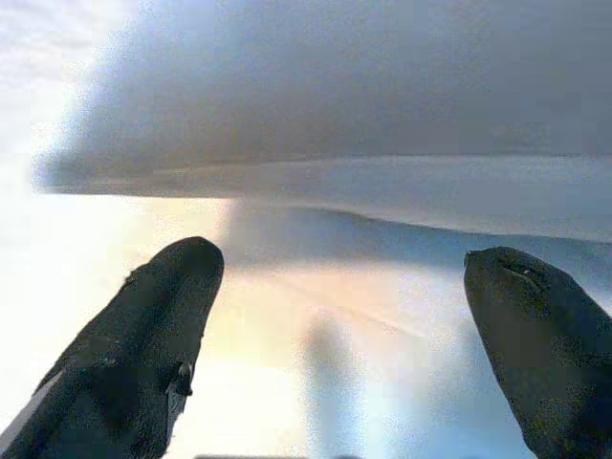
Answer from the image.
From the camera's point of view, is pixel (388, 289) more than 10in away? Answer: No
Quick one: depth of pixel (515, 334)? (in inches) Tell me briefly. Answer: Estimated at 3.1in.
Based on this photo, what's the distance between pixel (515, 334) and pixel (552, 295)? (in inches) Tell me briefly. Answer: It comes to 0.4in.
Not the pixel distance, the real one: how far is pixel (560, 293) from pixel (142, 305)? (in inches) Tell me briefly. Answer: I get 3.0in.
Let me check the distance from pixel (388, 289) to pixel (247, 434). (in inches) Tell me briefly. Answer: It's about 3.9in.
Depth of pixel (292, 296) from the viewer? (in inches) Tell me briefly. Answer: Estimated at 8.5in.
